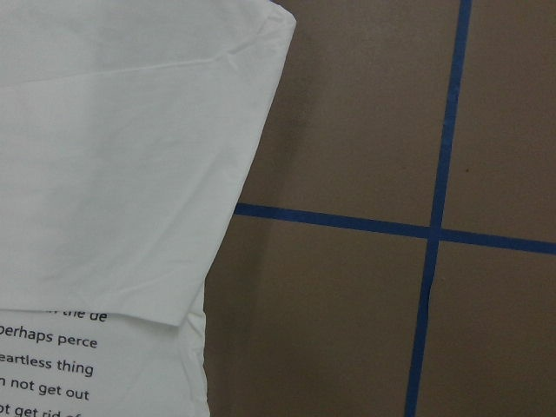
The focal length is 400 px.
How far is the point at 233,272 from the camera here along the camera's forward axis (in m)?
0.333

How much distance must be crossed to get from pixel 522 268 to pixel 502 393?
0.109 metres

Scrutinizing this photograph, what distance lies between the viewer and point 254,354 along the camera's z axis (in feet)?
1.095

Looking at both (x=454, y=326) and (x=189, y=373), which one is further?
(x=454, y=326)

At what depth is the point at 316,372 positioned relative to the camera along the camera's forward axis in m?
0.336

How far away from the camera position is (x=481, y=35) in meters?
0.341

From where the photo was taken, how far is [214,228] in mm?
308

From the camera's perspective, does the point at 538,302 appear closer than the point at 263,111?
No

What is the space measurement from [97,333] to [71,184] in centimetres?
12.0

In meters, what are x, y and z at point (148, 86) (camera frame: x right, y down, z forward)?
(-0.105, -0.098, 0.324)

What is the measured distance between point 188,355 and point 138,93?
214 millimetres

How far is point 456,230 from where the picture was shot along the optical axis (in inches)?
13.41

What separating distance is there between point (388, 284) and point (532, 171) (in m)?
0.157

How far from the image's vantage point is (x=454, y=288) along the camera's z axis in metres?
0.341

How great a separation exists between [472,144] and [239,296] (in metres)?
0.235

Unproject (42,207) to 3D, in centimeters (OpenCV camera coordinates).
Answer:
(-18.9, 0.0, 32.1)

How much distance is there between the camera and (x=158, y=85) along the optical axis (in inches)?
12.78

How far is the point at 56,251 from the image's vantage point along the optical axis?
0.320 meters

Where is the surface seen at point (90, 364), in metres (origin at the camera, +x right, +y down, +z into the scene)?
(-0.150, 0.125, 0.320)

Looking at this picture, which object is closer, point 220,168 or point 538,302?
point 220,168

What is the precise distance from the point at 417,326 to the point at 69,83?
0.348m
